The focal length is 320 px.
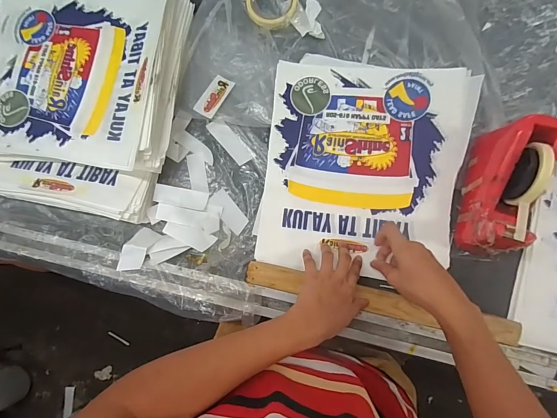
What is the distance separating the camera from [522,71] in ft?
2.03

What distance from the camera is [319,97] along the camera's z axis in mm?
615

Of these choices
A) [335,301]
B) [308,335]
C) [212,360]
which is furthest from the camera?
[335,301]

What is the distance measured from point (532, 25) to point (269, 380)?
2.435ft

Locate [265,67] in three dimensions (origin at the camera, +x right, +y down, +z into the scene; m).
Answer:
(-0.028, -0.270, 0.618)

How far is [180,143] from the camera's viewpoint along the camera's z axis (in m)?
0.61

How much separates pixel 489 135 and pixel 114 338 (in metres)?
1.52

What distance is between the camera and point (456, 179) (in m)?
0.59

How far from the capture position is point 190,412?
346mm

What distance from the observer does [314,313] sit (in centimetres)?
44.2

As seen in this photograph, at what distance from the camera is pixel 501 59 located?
623mm

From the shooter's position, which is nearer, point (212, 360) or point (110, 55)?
point (212, 360)

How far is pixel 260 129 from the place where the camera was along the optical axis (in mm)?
609

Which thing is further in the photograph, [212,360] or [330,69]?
[330,69]

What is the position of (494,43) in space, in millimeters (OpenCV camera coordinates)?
(382, -295, 628)

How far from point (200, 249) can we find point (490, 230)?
45.2 cm

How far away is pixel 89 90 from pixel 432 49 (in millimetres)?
632

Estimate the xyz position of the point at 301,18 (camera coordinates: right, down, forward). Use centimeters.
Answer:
(4.0, -36.2, 62.4)

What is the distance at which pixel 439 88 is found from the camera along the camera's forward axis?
59.9cm

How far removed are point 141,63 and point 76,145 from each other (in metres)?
0.19

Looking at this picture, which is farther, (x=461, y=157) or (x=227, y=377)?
(x=461, y=157)

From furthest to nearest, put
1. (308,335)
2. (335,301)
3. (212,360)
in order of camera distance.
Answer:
(335,301) → (308,335) → (212,360)

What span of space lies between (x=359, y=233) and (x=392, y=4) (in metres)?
0.41
